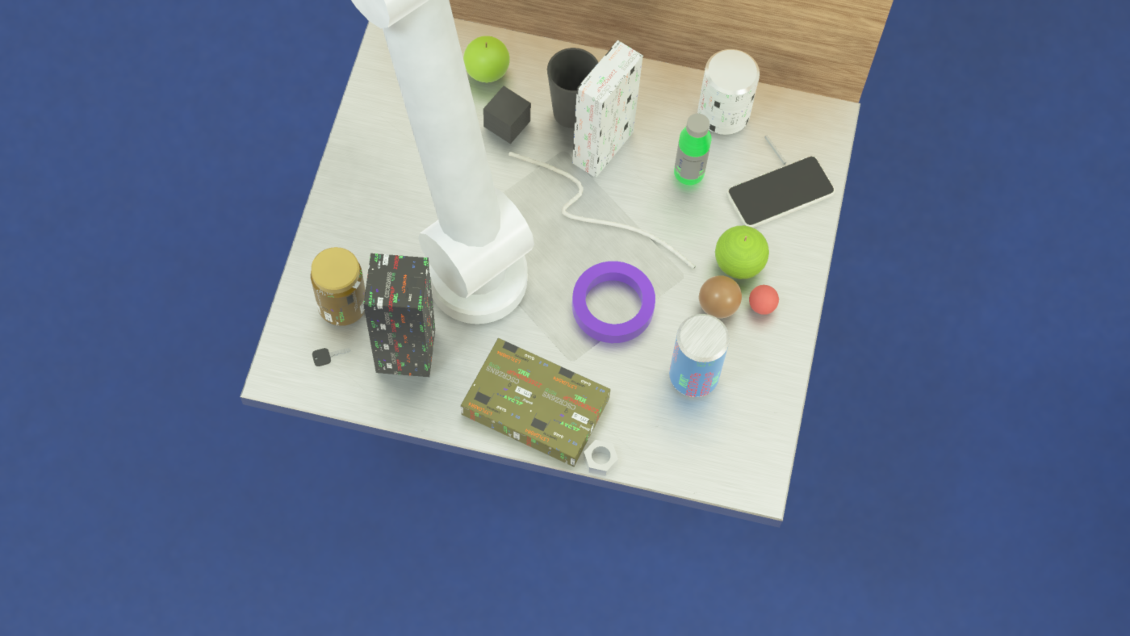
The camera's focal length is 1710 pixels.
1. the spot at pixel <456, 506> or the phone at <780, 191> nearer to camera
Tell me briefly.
Closer: the phone at <780, 191>
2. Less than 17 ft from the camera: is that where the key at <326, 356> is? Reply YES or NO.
YES
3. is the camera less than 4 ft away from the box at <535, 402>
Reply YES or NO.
NO
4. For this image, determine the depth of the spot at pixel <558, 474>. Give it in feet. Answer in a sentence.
It's 7.2 ft away.
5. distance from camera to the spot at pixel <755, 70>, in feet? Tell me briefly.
About 7.6 ft.
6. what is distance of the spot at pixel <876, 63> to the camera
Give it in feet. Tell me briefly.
About 10.8 ft from the camera.
